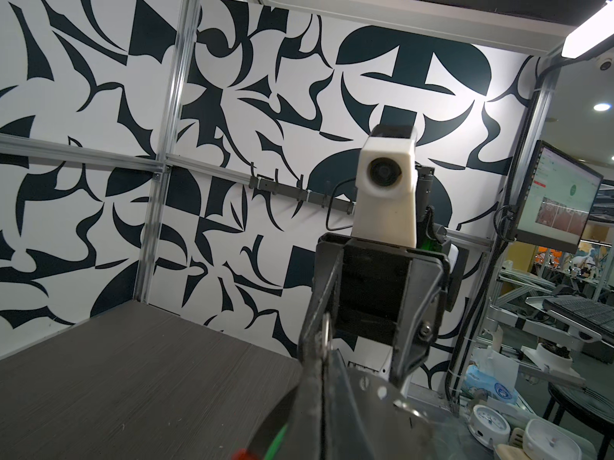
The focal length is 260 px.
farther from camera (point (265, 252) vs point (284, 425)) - point (265, 252)
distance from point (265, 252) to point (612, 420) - 1620 millimetres
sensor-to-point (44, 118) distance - 550 millimetres
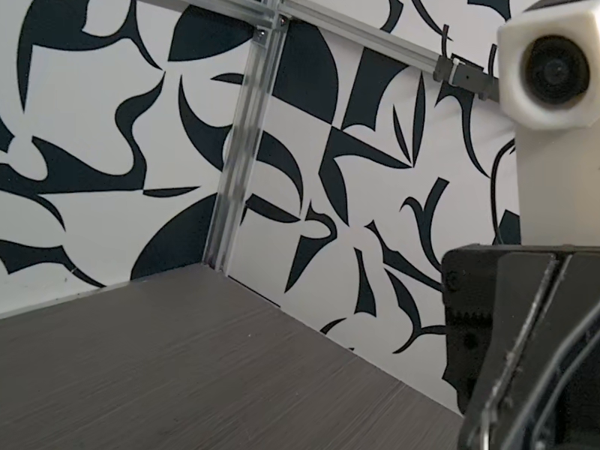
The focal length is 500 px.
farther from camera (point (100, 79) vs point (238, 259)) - point (238, 259)
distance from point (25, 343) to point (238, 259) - 371 millimetres
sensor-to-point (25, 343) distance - 728 millimetres
